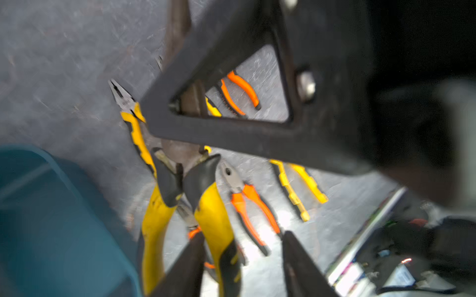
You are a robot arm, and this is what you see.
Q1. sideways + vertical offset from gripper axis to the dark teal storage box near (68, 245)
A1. left by 23.9 cm / down by 13.2 cm

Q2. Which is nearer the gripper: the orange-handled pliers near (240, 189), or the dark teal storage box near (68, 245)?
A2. orange-handled pliers

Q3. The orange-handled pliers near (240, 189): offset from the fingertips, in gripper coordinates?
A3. right by 0.1 cm / down by 10.3 cm / forward by 16.3 cm

